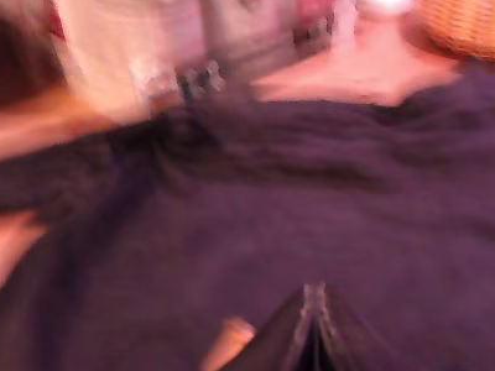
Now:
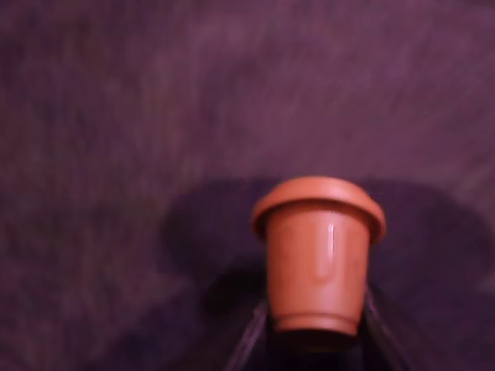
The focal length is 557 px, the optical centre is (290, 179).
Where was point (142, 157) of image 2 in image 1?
[190, 310]
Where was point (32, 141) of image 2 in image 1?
[146, 302]
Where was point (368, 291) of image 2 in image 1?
on the gripper
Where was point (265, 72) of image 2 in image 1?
[259, 268]
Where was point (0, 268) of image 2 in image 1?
[125, 354]
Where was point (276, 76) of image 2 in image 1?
[264, 270]
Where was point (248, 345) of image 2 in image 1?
on the gripper
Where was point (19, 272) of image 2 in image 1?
[131, 356]
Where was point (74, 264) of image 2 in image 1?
[153, 354]
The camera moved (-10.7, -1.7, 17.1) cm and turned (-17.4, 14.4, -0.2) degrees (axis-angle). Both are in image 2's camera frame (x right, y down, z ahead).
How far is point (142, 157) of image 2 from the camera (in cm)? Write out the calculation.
In image 1: (190, 310)
Lens distortion: small
With the camera's turn undone = (190, 310) rotated by (17.4, -14.4, 0.2) degrees = (39, 140)
Disparity in x = 39 - 142 = -103 px
Pixels from centre = 39 - 290 = -251 px
Depth = (focal length * move right - pixels from centre * move ahead) / disparity = (557 * (-10.7) - (-251) * 17.1) / (-103) = (-5959.9 - (-4292.1)) / (-103) = -1667.8 / (-103) = 16.2 cm
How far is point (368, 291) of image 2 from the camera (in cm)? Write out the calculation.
In image 1: it moves with the camera, so can't triangulate
Estimated depth: about 12.2 cm
